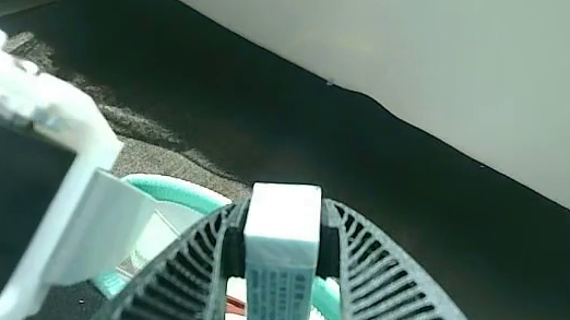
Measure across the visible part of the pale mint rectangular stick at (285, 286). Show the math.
True size ≈ 1.7 cm
Opposite edges: (246, 285), (311, 288)
Size in pixels = sqrt((311 - 246)^2 + (288 - 285)^2) = 65 px
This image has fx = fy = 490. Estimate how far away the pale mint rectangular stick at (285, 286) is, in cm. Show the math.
Depth = focal length * true size / size in pixels = 490 * 1.7 / 65 = 12.8 cm
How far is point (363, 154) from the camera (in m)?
0.45
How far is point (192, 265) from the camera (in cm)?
10.4
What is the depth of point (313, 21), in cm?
51.7
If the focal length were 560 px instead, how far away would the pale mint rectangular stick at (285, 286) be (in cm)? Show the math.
Depth = focal length * true size / size in pixels = 560 * 1.7 / 65 = 14.6 cm
